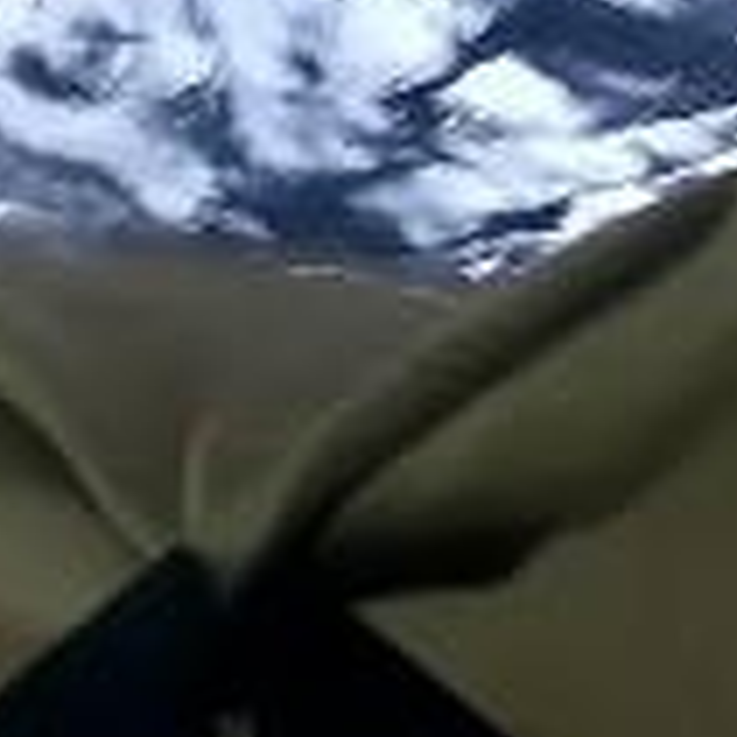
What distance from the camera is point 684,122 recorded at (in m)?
0.327

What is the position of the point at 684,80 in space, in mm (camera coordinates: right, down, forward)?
(61, -56, 325)

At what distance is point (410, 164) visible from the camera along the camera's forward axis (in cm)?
36.4

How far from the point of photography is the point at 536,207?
0.349 metres

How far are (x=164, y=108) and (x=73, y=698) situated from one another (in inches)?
11.62

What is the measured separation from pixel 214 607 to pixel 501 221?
21.7cm

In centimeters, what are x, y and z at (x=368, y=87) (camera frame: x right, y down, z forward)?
(0.0, -6.3, 36.7)

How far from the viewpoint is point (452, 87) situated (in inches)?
13.95

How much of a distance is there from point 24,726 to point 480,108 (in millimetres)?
254

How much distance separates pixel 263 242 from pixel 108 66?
0.210 ft

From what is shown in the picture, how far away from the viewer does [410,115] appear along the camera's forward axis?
0.362 m

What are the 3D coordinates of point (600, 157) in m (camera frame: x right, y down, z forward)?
(0.047, -0.043, 0.338)

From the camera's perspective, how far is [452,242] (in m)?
0.362

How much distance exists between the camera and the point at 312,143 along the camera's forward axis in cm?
37.8

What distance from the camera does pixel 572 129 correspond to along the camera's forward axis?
13.40 inches

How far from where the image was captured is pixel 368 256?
37.6 centimetres
